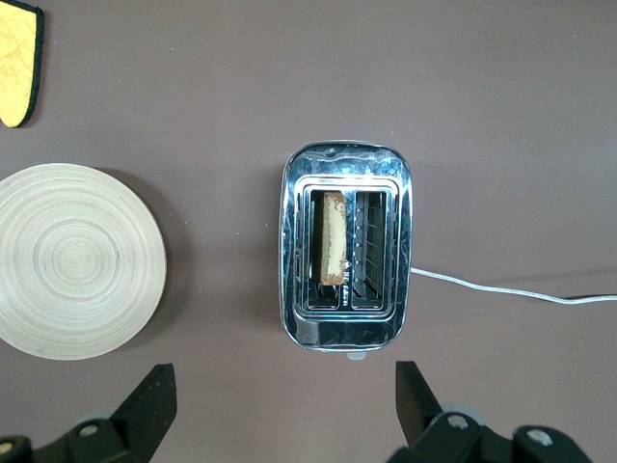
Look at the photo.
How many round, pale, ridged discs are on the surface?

One

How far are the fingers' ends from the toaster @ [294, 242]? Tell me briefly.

approx 27.1 centimeters

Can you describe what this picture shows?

Seen from above, a shiny metal toaster with a slice of bread in one slot sits on a grey-brown surface, with a round pale ridged disc to its left, part of a yellow cloth item with dark trim in the top left corner, and black gripper fingers at the bottom.

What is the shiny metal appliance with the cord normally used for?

Toasting bread

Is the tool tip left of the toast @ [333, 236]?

yes

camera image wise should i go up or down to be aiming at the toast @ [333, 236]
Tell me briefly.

Up from the camera's view.

